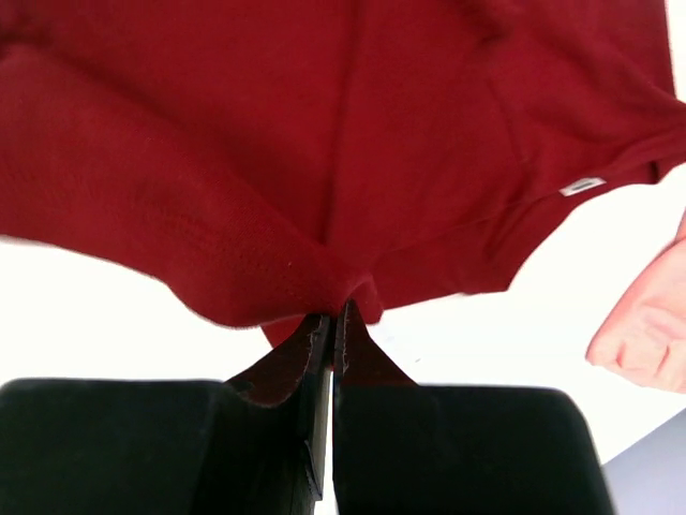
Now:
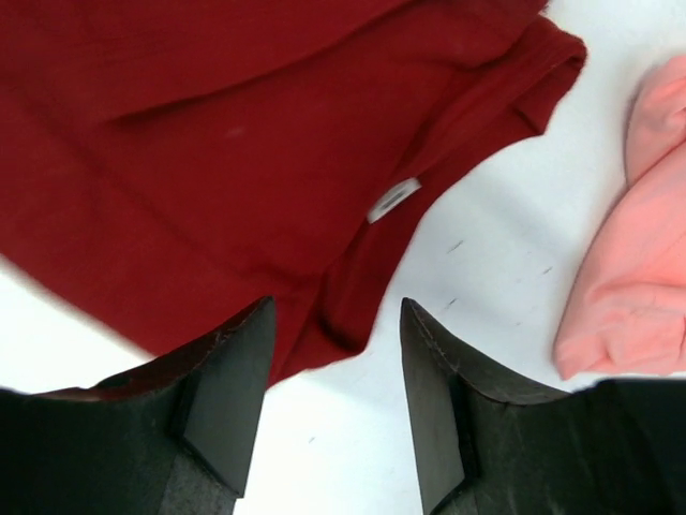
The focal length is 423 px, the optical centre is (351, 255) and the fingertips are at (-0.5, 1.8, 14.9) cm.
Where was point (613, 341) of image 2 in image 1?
[627, 348]
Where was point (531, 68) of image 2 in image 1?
[674, 143]
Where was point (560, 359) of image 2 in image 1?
[594, 350]
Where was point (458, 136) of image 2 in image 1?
[633, 163]
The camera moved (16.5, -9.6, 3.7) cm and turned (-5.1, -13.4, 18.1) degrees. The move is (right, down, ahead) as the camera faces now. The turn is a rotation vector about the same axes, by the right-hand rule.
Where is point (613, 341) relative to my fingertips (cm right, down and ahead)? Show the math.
Match in image 1: (627, 348)
Lens distortion: small
With the camera's turn undone = (627, 348) rotated by (5.1, 13.4, -18.1) degrees = (807, 199)
Parallax in x = 807 − 613 = 194 px
Pixels from centre = 807 − 351 = 456 px
Depth = (focal length × move right − pixels from centre × move ahead) ÷ parallax = (423 × 16.5 − 456 × 3.7) ÷ 194 = (6979.5 − 1687.2) ÷ 194 = 5292.3 ÷ 194 = 27.3 cm
Right of the camera ≈ 17.1 cm
Down from the camera ≈ 5.6 cm
Offset = (right, down, depth) − fingertips = (17.1, 5.6, 27.3) − (-0.5, 1.8, 14.9) = (17.6, 3.8, 12.4) cm
Would the fingertips close on that exact spot? no
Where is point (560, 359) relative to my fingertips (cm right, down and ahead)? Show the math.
Match in image 1: (594, 350)
Lens distortion: small
With the camera's turn undone = (594, 350) rotated by (5.1, 13.4, -18.1) degrees = (761, 214)
Parallax in x = 761 − 560 = 201 px
Pixels from centre = 761 − 351 = 410 px
Depth = (focal length × move right − pixels from centre × move ahead) ÷ parallax = (423 × 16.5 − 410 × 3.7) ÷ 201 = (6979.5 − 1517) ÷ 201 = 5462.5 ÷ 201 = 27.2 cm
Right of the camera = (x − centre x) × depth ÷ focal length = (560 − 351) × 27.2 ÷ 423 = 13.4 cm
Down from the camera = (y − centre y) × depth ÷ focal length = (359 − 255) × 27.2 ÷ 423 = 6.7 cm
Offset = (right, down, depth) − fingertips = (13.4, 6.7, 27.2) − (-0.5, 1.8, 14.9) = (13.9, 4.9, 12.3) cm
Would the fingertips close on that exact spot? no
